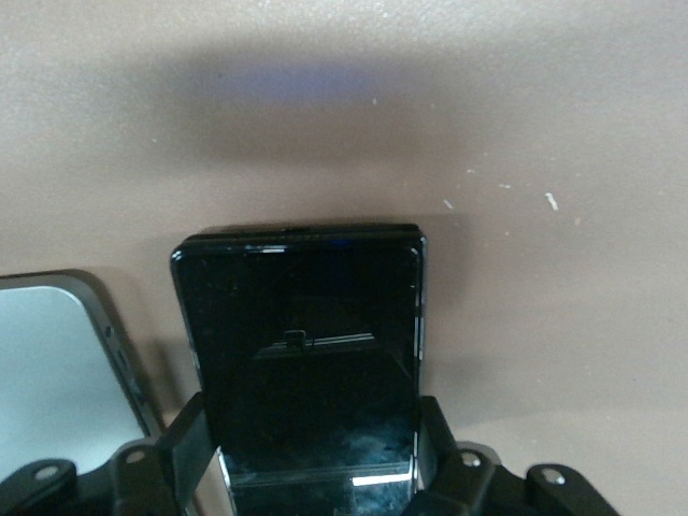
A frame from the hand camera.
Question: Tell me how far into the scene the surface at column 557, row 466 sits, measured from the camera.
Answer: approx. 10.3cm

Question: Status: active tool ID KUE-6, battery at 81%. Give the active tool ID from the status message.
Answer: The active tool ID is KUE-6.

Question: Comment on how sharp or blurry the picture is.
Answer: The picture is somewhat soft and grainy, though the main shapes are still clear.

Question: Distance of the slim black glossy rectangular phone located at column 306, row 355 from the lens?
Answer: approx. 12.8cm

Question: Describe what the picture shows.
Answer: A glossy black phone-like device sits between two black gripper fingers over a pale beige surface, with part of a silver device with a dark edge at the left.

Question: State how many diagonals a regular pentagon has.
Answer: A regular pentagon has five diagonals.

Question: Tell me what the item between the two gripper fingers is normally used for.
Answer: It looks like a phone, which is normally used for calls, messages and apps.

